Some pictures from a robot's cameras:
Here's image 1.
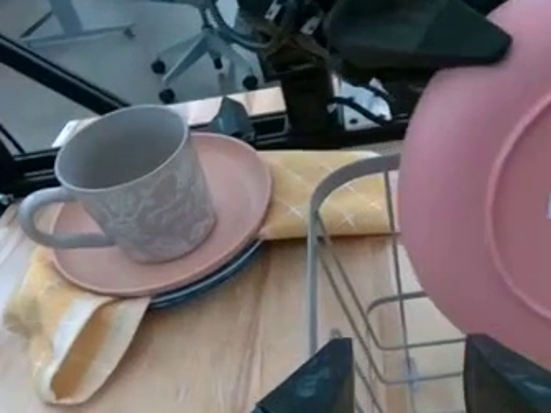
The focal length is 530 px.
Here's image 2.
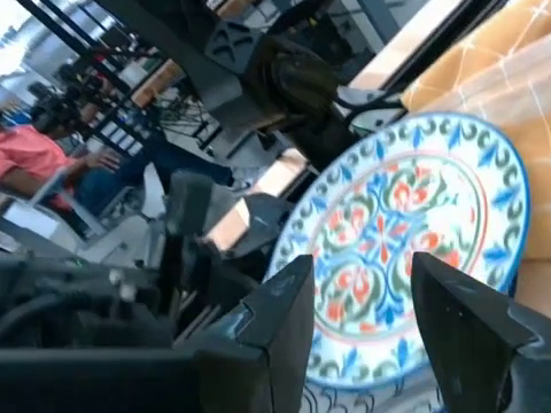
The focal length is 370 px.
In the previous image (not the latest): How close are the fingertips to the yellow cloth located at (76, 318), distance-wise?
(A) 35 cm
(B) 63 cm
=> (A) 35 cm
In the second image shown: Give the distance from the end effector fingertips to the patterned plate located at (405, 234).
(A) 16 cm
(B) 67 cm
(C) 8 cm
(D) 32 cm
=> (A) 16 cm
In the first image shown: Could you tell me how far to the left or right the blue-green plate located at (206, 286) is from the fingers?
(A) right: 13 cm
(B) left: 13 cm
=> (B) left: 13 cm
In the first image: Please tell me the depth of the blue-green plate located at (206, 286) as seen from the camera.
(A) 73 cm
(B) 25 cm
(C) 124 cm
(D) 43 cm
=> (D) 43 cm
